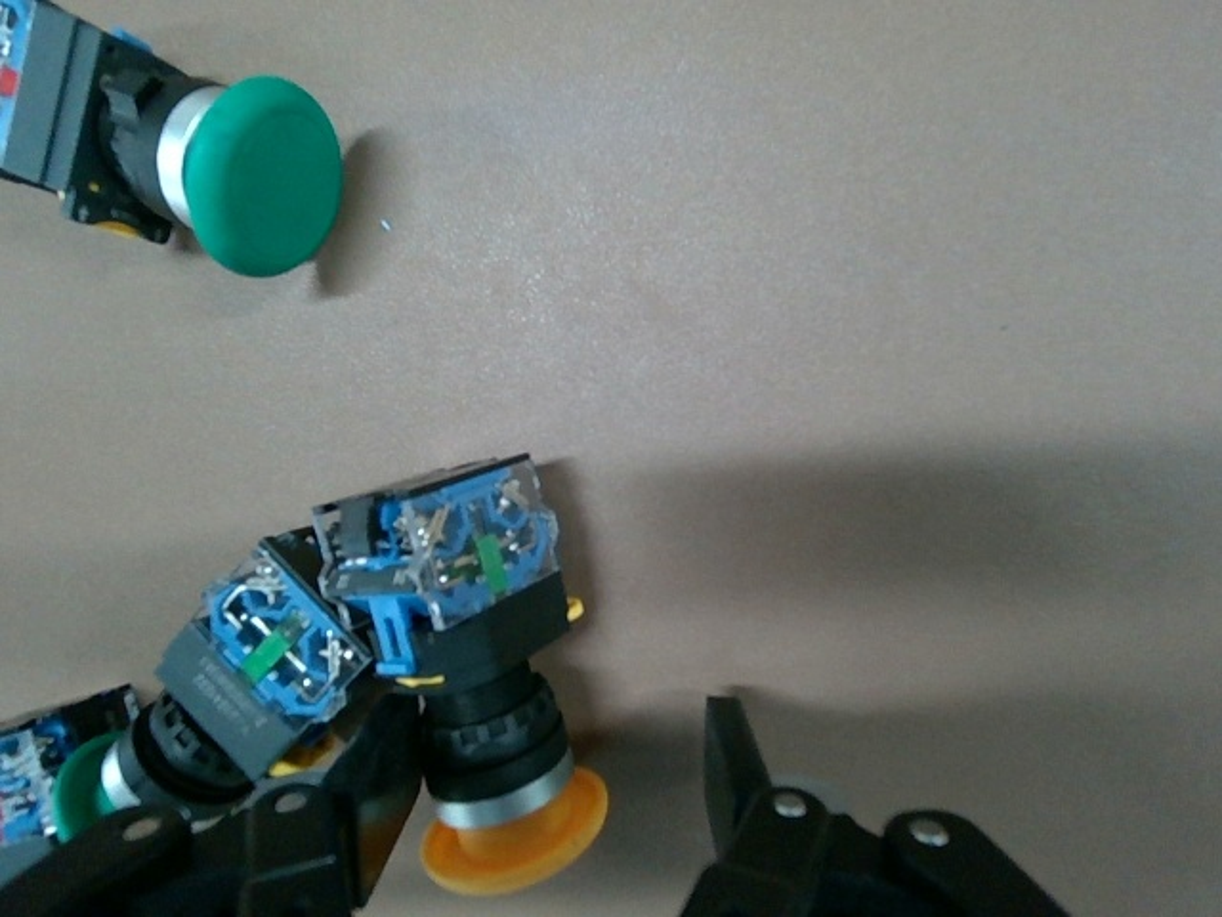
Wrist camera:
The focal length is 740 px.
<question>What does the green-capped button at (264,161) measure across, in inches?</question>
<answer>1.3in</answer>
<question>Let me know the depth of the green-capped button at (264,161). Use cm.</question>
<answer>14.3cm</answer>
